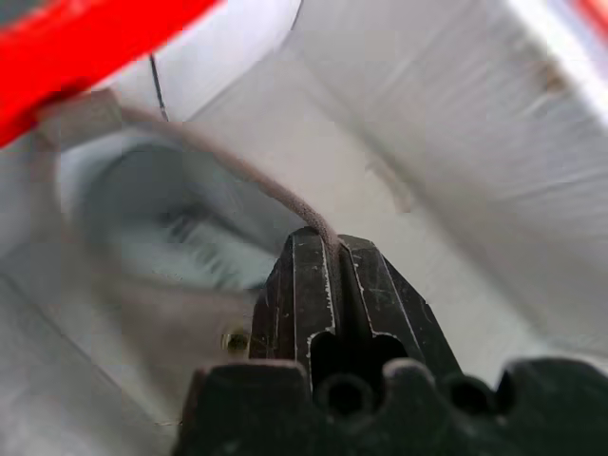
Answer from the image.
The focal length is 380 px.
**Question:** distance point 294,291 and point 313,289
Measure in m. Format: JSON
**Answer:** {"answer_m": 0.003}

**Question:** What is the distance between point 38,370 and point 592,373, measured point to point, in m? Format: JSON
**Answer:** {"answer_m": 0.163}

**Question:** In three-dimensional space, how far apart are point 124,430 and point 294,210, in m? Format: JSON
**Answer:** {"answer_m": 0.103}

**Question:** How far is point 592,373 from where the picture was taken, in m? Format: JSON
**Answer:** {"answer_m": 0.056}

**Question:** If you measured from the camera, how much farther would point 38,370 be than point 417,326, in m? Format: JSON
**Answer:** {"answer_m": 0.070}

